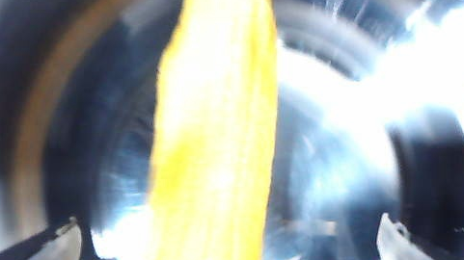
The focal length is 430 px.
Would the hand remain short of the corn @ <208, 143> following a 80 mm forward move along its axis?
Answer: No.
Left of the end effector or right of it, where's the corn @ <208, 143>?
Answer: Left.
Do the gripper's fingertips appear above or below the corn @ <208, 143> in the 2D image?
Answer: Below.
